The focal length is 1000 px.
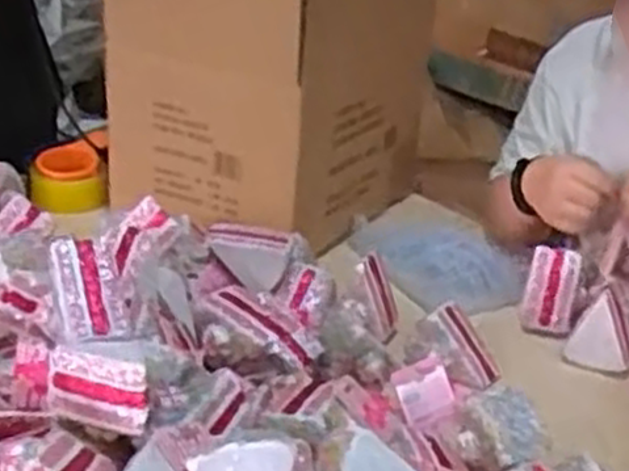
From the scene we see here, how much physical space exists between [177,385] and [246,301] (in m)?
0.165

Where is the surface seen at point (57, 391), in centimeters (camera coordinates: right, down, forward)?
(-18.5, 11.2, 70.8)

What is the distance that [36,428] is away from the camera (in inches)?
26.14

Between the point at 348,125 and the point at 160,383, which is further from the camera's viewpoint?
the point at 348,125

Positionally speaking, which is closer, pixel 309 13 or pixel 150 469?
pixel 150 469

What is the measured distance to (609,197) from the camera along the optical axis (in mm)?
1116

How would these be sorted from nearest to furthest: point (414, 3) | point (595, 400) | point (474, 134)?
point (595, 400), point (414, 3), point (474, 134)

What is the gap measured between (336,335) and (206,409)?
285mm

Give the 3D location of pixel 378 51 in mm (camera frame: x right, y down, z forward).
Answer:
(81, -233, 1285)

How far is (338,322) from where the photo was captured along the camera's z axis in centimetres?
98.7

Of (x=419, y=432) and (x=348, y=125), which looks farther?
(x=348, y=125)

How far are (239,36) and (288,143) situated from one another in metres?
0.136

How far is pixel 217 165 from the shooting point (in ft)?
3.827

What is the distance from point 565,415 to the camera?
3.436ft

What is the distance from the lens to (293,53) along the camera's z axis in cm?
111.1

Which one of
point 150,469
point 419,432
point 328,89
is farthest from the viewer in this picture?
point 328,89

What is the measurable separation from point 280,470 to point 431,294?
649 mm

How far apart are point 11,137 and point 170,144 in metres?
0.448

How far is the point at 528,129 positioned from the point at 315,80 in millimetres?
404

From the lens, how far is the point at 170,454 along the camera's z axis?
0.669 metres

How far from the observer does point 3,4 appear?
4.142 ft

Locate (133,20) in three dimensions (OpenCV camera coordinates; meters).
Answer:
(-0.219, -0.259, 1.214)

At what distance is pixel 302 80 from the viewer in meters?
1.122
